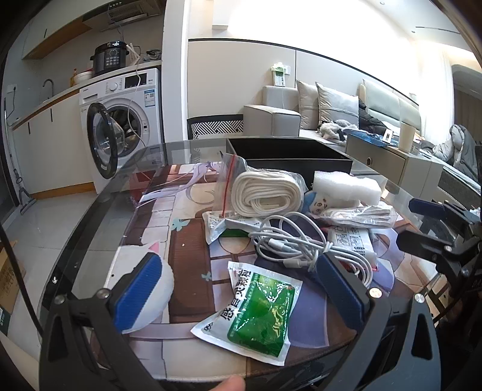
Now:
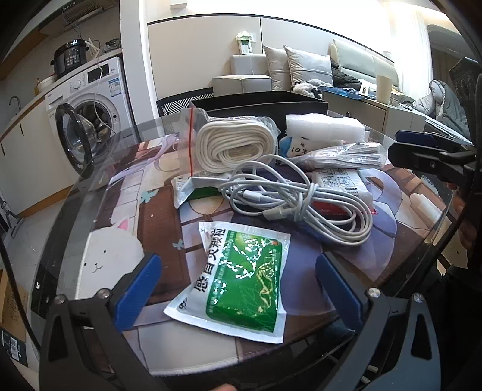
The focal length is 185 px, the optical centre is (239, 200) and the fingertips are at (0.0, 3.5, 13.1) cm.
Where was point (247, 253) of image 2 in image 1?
[267, 294]
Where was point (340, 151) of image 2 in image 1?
[356, 213]
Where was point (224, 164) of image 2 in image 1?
[254, 210]
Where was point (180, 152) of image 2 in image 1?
[217, 192]
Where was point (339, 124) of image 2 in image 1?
[360, 186]
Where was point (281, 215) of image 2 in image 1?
[298, 266]
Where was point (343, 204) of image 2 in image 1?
[350, 262]
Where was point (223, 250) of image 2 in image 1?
[248, 289]
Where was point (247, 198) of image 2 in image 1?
[271, 245]
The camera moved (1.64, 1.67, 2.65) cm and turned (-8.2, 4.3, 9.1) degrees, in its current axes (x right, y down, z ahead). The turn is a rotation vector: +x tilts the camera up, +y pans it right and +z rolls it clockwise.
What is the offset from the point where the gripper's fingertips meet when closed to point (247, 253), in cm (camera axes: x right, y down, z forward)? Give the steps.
Match in image 1: (267, 294)
Lens distortion: too large to triangulate
Estimated depth ≈ 11.7 cm
Right of the camera = (x - centre x) × depth / focal length = (247 - 239) × 11.7 / 185 = 0.5 cm
Down from the camera = (y - centre y) × depth / focal length = (253 - 200) × 11.7 / 185 = 3.4 cm
From the fingertips = (right, down, depth) - fingertips = (0.5, 3.4, 11.7) - (0.0, 3.5, 13.1) = (0.5, -0.1, -1.4) cm
Would the fingertips close on that exact spot? yes
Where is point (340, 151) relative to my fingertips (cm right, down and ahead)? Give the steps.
Match in image 1: (356, 213)
Lens distortion: too large to triangulate
Estimated depth ≈ 15.8 cm
Right of the camera ≈ 9.9 cm
Down from the camera ≈ -4.8 cm
From the fingertips = (right, down, depth) - fingertips = (9.9, -4.8, 15.8) - (0.0, 3.5, 13.1) = (9.9, -8.3, 2.7) cm
Would the fingertips close on that exact spot? no
